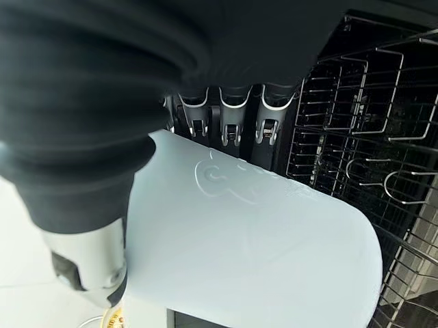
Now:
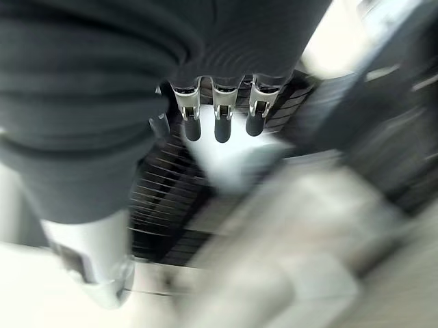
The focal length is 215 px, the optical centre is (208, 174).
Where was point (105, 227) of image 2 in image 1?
on the gripper
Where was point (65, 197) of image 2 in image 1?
on the gripper
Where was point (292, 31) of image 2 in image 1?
on the gripper
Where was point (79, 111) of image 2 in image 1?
on the gripper
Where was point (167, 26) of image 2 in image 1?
on the gripper
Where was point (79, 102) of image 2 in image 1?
on the gripper
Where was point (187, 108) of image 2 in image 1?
on the gripper
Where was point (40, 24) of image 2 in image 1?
on the gripper
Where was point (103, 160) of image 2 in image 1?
on the gripper
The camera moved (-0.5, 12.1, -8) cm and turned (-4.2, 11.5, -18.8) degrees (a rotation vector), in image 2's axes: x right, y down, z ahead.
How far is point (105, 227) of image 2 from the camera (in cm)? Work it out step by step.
Same point in image 1: it moves with the camera, so can't triangulate
Estimated depth ≈ 7.2 cm
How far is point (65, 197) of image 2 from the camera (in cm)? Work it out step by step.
Same point in image 1: it moves with the camera, so can't triangulate
Estimated depth ≈ 5.9 cm
